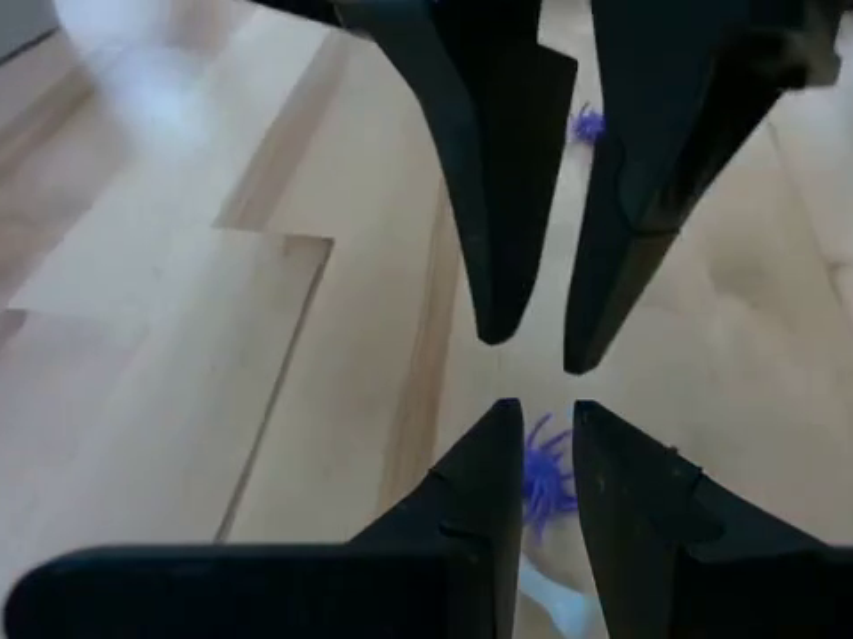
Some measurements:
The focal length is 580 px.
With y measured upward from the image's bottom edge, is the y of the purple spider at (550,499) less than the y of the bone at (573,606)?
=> no
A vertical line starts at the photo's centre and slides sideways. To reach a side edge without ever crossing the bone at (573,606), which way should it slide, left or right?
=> left
